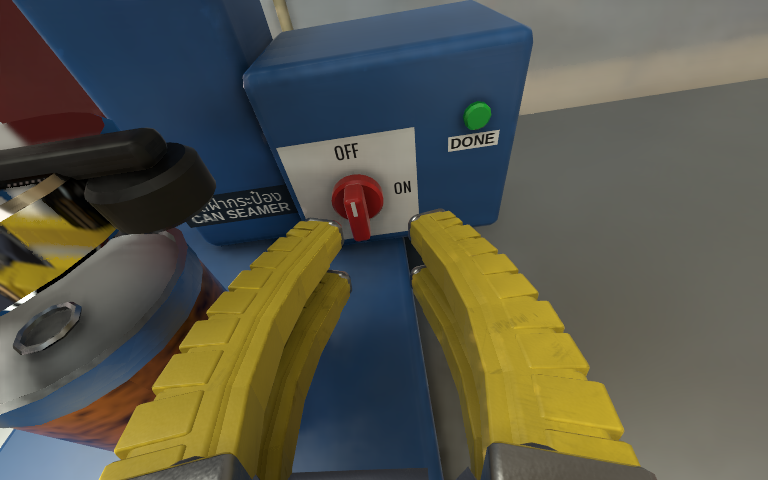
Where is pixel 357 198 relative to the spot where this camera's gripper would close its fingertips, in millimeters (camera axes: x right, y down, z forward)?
(-13, -34, 31)

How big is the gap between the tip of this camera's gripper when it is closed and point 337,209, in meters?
0.072

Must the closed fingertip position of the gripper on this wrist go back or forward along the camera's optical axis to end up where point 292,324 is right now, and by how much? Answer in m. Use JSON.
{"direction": "back", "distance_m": 0.049}

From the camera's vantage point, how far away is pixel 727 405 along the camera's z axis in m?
0.168

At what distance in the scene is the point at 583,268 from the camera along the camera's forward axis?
0.243m

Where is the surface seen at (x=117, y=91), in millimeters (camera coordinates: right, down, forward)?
(-156, -87, 172)

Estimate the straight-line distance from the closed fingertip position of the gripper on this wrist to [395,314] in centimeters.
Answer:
7.0

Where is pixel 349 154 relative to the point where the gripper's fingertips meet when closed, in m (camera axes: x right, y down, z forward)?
(-0.019, -0.064, 0.042)

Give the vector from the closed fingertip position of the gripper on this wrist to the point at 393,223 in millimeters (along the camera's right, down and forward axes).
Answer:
(10, -22, 86)

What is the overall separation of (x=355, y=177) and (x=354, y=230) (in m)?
0.035

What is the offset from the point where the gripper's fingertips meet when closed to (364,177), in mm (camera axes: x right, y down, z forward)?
(-10, -51, 49)

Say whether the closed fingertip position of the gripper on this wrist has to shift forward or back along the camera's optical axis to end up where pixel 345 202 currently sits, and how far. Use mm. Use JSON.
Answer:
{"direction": "forward", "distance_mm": 31}

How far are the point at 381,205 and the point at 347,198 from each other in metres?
0.034

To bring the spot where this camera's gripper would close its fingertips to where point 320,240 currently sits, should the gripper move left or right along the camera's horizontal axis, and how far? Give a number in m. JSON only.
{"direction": "left", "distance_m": 0.024}

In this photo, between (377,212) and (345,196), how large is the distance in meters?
0.035

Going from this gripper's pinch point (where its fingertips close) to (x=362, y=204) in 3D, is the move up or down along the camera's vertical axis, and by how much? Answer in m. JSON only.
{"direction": "up", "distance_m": 0.031}

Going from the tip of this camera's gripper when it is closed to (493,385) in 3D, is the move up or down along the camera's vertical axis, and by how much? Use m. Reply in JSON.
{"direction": "down", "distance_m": 0.022}

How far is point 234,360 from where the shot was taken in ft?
0.240

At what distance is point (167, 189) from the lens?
7.3 cm

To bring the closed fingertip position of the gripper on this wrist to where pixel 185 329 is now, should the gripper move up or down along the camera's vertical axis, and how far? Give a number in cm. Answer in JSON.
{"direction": "down", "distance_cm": 2.6}
